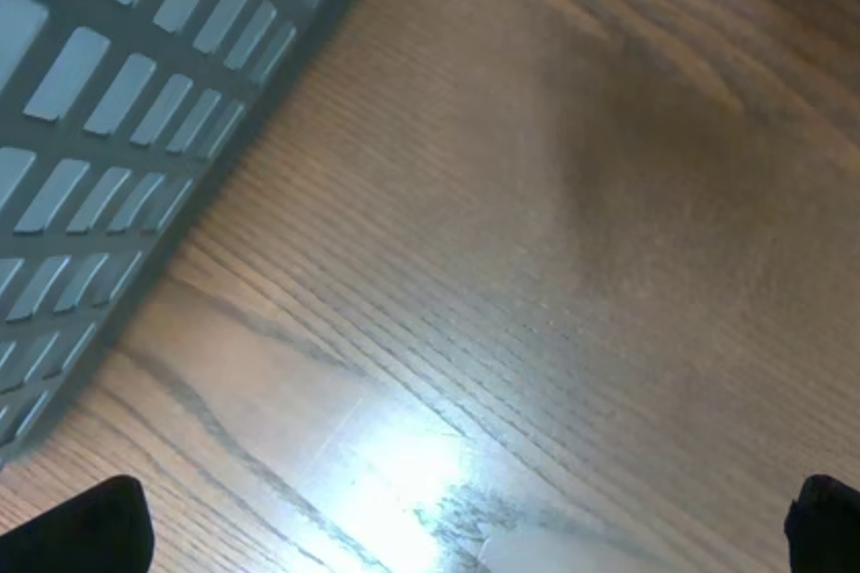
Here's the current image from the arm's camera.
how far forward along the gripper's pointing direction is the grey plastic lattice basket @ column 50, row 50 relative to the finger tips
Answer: 97 millimetres
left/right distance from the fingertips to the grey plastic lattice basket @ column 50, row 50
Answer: left: 99 millimetres
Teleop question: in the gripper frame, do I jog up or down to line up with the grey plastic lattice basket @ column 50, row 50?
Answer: up
